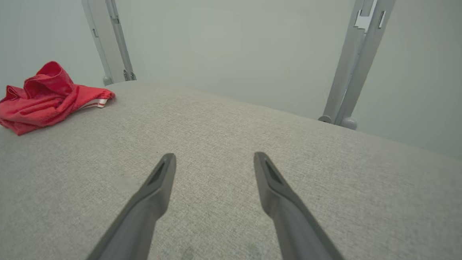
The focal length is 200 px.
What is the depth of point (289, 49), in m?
0.508
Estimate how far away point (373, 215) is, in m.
0.155
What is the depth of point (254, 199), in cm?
16.8
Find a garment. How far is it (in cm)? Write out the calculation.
Pixel: (47, 97)
Endpoints: (39, 70), (57, 123)
Apparent size = sqrt((57 - 39)^2 + (123 - 70)^2) = 56 px
Real size: about 9.8 cm
Depth = focal length * real size / apparent size = 200 * 9.8 / 56 = 35.0 cm
